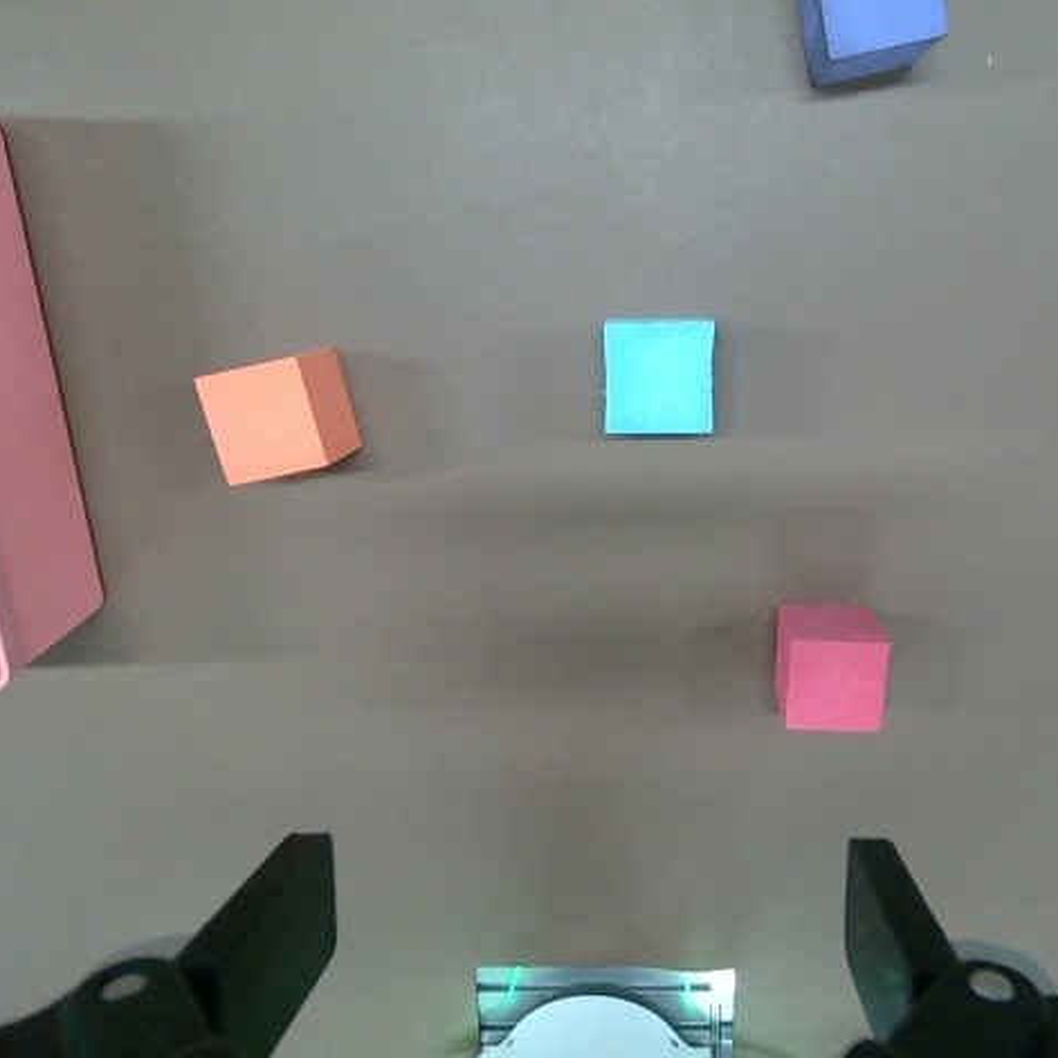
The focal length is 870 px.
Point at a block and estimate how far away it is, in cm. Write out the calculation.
Pixel: (279, 416)
Opposite edges: (212, 434), (349, 401)
Apparent size = sqrt((349 - 212)^2 + (434 - 401)^2) = 141 px
Real size: about 7.9 cm
Distance from the camera = focal length * real size / apparent size = 870 * 7.9 / 141 = 48.7 cm
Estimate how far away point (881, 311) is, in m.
0.516
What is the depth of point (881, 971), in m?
0.127
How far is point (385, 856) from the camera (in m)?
0.620
